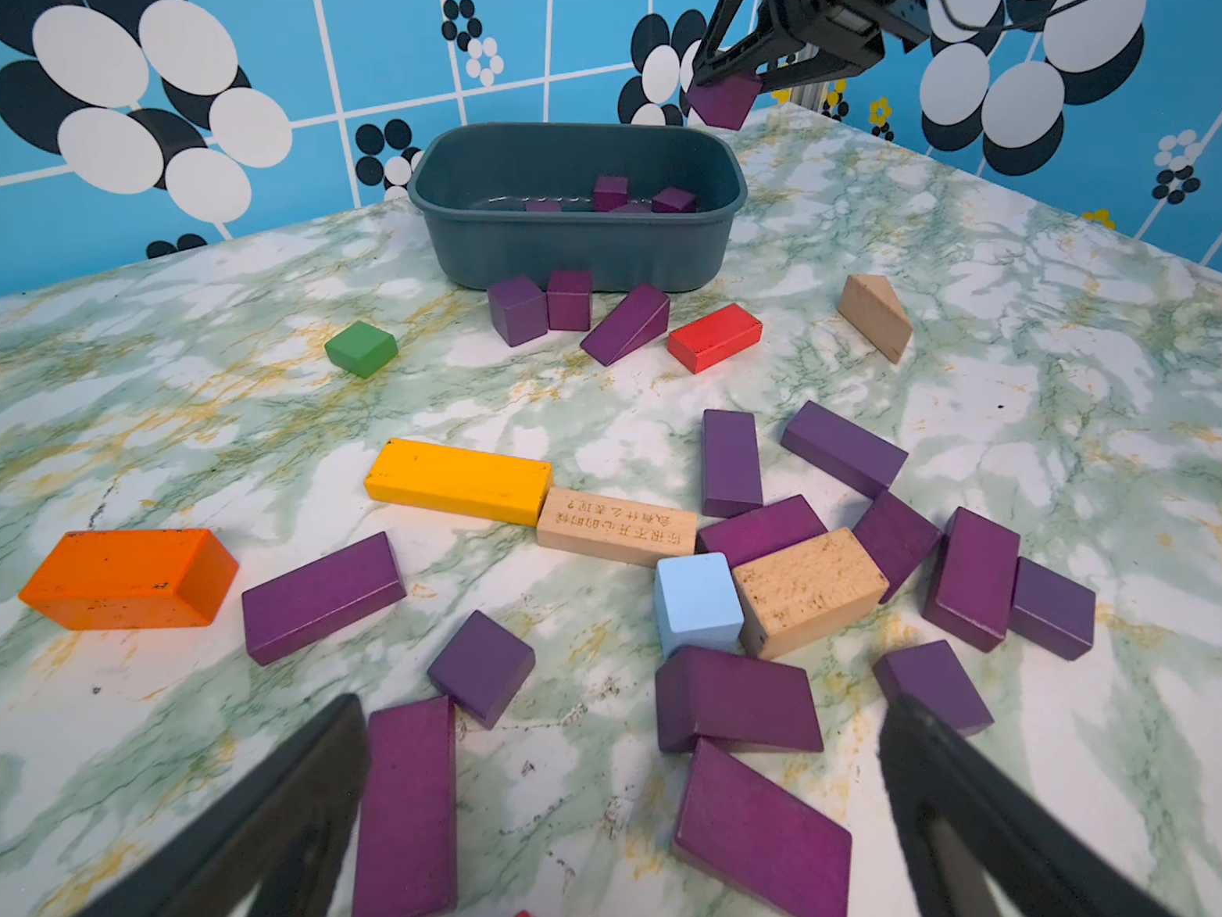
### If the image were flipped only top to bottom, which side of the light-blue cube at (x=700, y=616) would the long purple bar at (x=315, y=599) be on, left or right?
left

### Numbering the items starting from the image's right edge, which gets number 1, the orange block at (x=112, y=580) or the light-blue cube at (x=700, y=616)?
the light-blue cube

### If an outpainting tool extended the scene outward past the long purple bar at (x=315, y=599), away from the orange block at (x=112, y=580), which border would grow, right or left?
right

